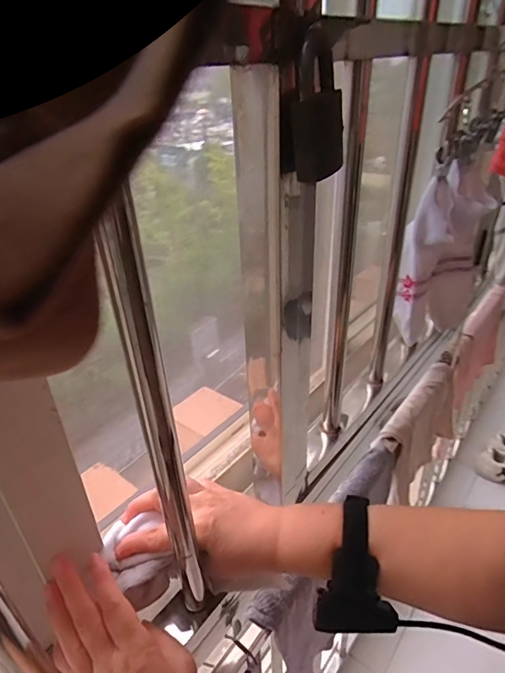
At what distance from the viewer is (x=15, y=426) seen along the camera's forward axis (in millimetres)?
276

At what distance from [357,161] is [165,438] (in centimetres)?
27.5

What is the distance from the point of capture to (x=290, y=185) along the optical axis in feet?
0.884

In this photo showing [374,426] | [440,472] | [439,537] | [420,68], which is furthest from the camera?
[440,472]

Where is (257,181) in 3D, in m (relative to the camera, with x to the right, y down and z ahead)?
(0.003, -0.102, 0.285)

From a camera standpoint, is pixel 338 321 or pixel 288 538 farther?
pixel 338 321

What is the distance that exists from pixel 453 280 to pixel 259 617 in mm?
527

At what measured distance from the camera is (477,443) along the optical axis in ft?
5.695

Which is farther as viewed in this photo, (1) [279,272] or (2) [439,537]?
(2) [439,537]

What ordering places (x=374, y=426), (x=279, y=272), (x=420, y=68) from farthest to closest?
(x=374, y=426) → (x=420, y=68) → (x=279, y=272)

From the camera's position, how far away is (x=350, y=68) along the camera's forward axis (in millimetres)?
336

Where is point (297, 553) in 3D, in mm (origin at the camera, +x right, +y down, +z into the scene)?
(38, 183, 366)

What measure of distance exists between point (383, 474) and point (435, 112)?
1.836 feet

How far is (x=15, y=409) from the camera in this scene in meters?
0.270

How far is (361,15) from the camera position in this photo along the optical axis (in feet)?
1.042

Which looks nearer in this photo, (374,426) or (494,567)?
(494,567)

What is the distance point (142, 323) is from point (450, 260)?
50.8 cm

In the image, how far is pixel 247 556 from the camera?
0.374 metres

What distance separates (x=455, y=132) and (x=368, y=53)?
0.266 meters

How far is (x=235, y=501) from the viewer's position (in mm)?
414

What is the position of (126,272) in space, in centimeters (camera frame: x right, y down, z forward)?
(-6.4, -3.3, 22.1)

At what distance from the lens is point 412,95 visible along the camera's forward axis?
431mm

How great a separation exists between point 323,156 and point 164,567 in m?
0.358
